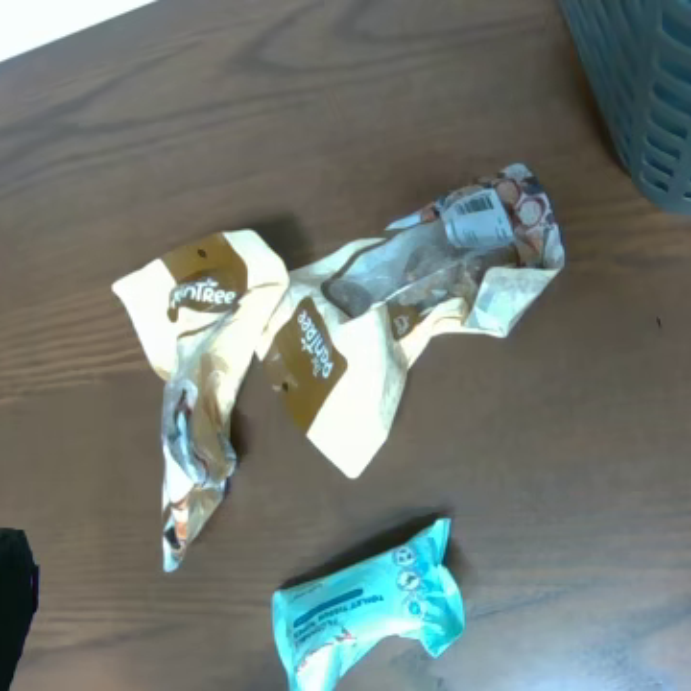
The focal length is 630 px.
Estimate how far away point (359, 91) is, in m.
0.481
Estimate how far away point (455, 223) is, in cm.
40.1
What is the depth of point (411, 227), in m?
0.434
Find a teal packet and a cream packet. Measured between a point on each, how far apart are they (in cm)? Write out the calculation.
Teal packet: pixel (390, 595), depth ~ 34.1 cm
Cream packet: pixel (450, 277), depth ~ 38.1 cm
Difference across the image ~ 18.3 cm
Depth difference = 38.1 - 34.1 = 4.0 cm
Total distance = sqrt(difference across the image**2 + depth difference**2) = sqrt(18.3**2 + 4.0**2) = 18.7 cm
